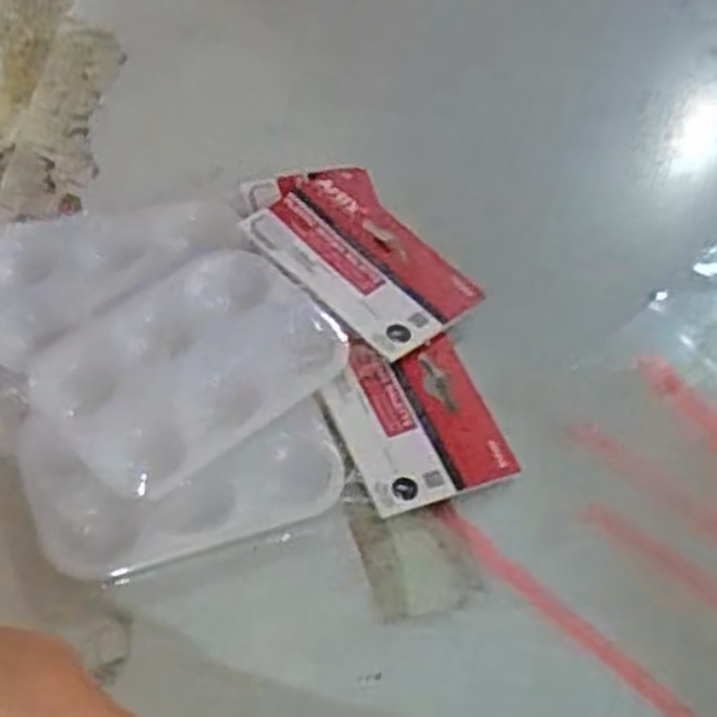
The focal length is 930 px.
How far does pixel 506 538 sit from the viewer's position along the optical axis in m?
0.383

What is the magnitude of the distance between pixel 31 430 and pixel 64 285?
77 mm

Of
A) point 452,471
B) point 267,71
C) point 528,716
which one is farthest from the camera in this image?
point 267,71

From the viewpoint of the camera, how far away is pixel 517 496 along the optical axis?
393mm

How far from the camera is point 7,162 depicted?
18.69 inches

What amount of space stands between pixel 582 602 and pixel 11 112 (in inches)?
14.62

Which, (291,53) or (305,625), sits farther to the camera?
(291,53)

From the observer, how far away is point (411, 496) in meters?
0.382

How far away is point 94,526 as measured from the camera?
13.79 inches

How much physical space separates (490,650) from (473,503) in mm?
61

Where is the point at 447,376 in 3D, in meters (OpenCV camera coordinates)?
(0.038, 0.010, 0.426)

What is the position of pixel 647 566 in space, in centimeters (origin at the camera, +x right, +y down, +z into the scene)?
(11.5, 8.6, 38.5)

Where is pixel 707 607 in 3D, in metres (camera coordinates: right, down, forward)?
(0.137, 0.101, 0.379)

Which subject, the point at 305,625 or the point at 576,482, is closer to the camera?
the point at 305,625

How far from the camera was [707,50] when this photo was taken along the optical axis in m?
0.659

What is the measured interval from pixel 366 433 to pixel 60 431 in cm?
12.7

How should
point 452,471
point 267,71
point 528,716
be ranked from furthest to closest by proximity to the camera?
point 267,71
point 452,471
point 528,716

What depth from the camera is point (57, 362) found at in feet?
1.267

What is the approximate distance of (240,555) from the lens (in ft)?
1.177

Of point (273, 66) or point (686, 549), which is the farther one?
point (273, 66)

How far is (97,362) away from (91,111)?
0.177 metres

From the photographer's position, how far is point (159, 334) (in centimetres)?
39.9

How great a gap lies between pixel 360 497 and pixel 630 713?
13.0cm
